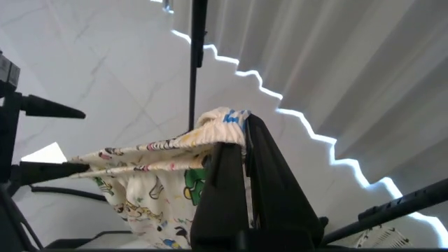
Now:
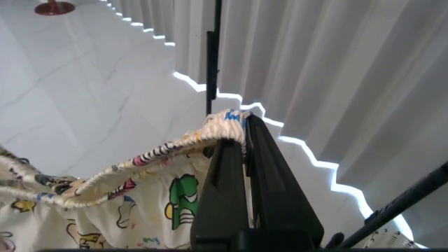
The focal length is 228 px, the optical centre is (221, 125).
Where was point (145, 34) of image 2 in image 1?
out of view
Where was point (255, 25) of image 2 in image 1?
out of view
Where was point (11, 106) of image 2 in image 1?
out of view
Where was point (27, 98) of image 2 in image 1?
out of view
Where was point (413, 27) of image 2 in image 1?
out of view
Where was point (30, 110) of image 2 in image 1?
out of view
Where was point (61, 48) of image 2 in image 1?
out of view
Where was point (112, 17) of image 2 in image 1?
out of view
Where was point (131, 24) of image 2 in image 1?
out of view
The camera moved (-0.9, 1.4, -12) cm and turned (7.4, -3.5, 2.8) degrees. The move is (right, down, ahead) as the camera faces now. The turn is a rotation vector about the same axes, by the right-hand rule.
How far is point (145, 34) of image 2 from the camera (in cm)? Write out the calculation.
Same point in image 1: out of view, so can't triangulate
Estimated depth ≈ 219.3 cm
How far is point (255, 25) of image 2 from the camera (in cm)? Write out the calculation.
Same point in image 1: out of view, so can't triangulate
Estimated depth ≈ 120.4 cm
